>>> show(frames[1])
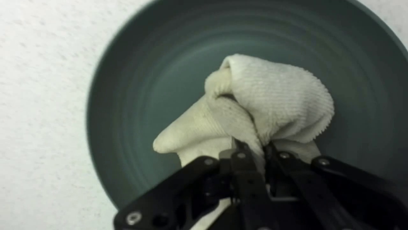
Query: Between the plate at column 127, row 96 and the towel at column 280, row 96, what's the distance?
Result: About 13.8 cm
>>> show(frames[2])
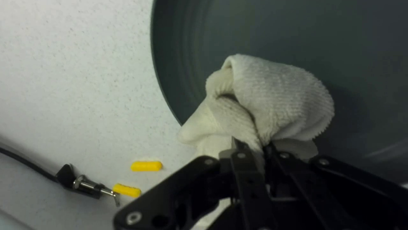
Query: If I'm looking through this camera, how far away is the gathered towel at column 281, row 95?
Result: About 13.5 cm
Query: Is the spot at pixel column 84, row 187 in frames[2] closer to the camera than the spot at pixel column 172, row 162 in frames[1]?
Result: No
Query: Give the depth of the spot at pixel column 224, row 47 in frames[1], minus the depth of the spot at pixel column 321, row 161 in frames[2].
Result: 6.7 cm
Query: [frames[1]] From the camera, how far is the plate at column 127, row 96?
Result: About 21.2 cm
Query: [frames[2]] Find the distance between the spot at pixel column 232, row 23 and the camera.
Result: About 20.4 cm
